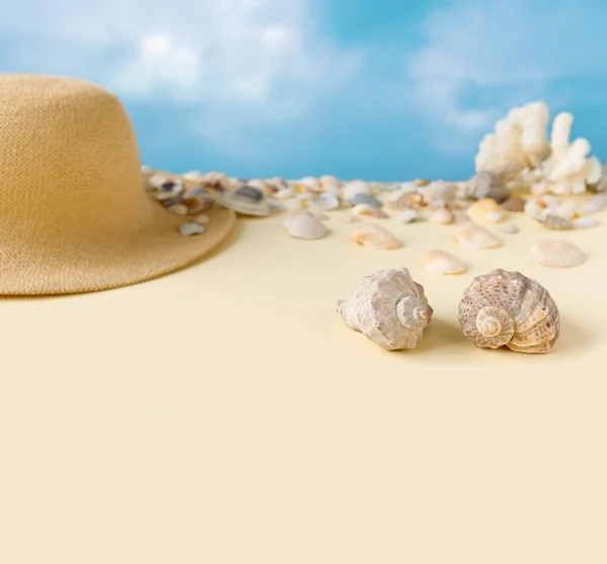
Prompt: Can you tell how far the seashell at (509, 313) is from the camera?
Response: ~26.5 in

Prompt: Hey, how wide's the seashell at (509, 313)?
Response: ~2.6 in

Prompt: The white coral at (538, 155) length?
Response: ~5.0 in

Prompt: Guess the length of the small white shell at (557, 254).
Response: ~1.7 in

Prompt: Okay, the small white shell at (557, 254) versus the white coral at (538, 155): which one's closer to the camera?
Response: the small white shell

